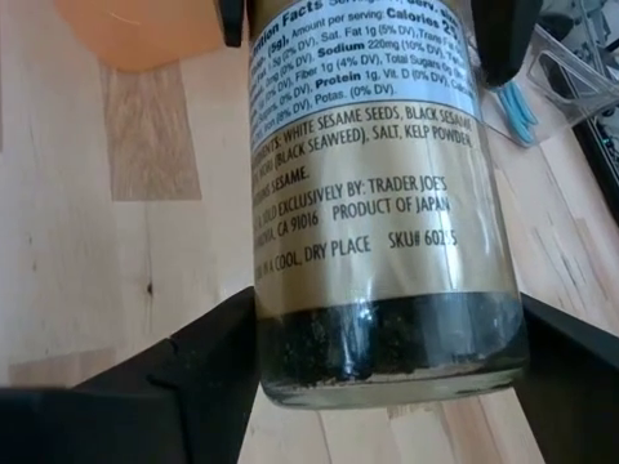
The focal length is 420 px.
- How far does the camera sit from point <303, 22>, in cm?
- 8.3 centimeters.
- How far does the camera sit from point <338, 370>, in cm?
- 7.0 centimeters.
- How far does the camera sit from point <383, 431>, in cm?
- 24.4 centimeters.
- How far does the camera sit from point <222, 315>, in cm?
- 8.8 centimeters.
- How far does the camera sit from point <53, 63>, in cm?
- 24.3 centimeters.
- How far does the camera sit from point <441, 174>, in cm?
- 7.6 centimeters.
